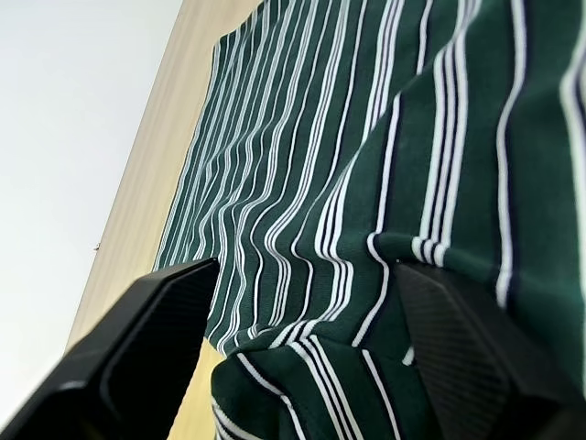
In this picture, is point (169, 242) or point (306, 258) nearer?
point (306, 258)

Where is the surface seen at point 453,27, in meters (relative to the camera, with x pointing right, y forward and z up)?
(0.060, 0.106, 0.081)

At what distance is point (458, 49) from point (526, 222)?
0.062 meters

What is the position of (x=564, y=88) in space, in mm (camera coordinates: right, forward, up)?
(71, 72, 40)

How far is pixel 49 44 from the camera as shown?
1.806 feet

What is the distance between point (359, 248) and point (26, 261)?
790mm

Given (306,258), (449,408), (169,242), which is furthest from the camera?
(169,242)

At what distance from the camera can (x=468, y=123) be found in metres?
0.091

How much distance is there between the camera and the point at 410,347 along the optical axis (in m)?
0.087

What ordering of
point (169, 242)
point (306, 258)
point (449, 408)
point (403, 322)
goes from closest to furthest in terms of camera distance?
1. point (449, 408)
2. point (403, 322)
3. point (306, 258)
4. point (169, 242)

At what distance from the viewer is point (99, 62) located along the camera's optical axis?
0.600 m

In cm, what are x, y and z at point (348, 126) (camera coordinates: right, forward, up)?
(2.6, 14.2, 5.7)

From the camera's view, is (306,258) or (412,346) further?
(306,258)

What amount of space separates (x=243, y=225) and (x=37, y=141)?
661mm

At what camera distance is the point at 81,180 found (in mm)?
624

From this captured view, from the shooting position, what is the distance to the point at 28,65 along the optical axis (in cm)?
54.0

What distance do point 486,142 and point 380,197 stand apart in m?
0.036

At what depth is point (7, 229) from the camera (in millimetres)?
575

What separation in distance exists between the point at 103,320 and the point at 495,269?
101mm

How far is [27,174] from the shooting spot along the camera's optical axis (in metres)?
0.574

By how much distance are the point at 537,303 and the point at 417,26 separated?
0.392 feet

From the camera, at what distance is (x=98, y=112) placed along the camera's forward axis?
2.023 feet

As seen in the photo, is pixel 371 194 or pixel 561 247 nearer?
pixel 561 247
